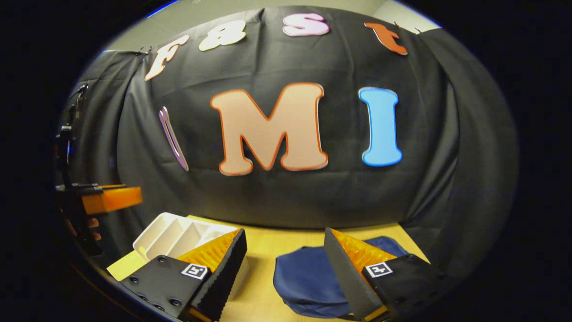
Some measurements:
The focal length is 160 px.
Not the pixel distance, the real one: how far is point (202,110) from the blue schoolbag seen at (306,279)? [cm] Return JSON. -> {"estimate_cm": 64.3}
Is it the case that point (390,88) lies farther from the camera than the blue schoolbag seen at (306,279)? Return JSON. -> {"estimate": true}
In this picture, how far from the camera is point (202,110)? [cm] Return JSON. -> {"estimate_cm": 44.5}
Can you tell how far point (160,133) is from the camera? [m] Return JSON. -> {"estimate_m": 0.470}
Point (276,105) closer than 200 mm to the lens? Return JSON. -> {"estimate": false}
